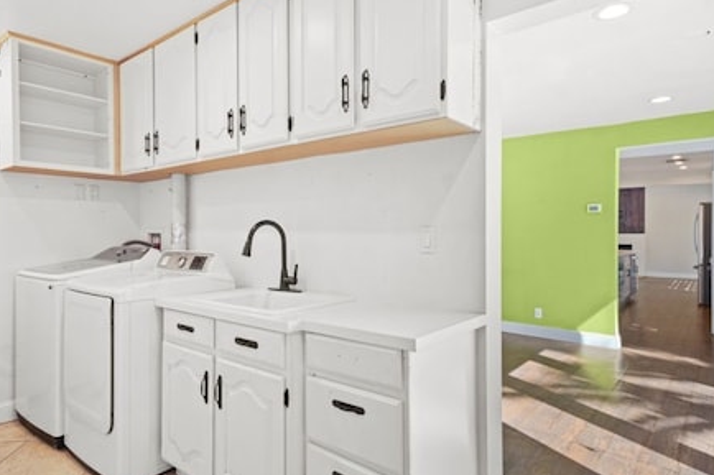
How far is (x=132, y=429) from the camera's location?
82.1 inches

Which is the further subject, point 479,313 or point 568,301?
point 568,301

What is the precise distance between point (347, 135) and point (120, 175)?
200cm

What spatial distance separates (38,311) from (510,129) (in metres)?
4.65

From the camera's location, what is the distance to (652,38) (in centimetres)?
289

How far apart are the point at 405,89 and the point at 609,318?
4.31 m

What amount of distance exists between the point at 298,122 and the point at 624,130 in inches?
170

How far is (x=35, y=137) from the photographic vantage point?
2950mm

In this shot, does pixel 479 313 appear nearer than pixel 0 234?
Yes

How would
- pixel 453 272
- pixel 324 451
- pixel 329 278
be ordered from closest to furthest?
pixel 324 451
pixel 453 272
pixel 329 278

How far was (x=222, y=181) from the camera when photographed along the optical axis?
285 cm

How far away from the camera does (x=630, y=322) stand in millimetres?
6339

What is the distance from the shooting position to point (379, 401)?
57.1 inches

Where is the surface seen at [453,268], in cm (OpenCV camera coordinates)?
(38, 13, 191)

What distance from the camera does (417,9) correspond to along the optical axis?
1.62 metres

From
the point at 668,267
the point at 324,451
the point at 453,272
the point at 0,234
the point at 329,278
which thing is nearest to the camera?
the point at 324,451

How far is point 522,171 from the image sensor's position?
5540mm

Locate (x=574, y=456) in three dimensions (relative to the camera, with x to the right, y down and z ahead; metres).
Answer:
(1.14, 1.15, 2.55)

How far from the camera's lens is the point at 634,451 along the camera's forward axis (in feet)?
8.62

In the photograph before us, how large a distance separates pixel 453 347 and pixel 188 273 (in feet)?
5.20

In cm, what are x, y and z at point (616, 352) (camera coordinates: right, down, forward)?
(251, 112, 474)

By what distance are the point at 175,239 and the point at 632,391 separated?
3.46 metres

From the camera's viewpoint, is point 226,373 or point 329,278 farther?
point 329,278
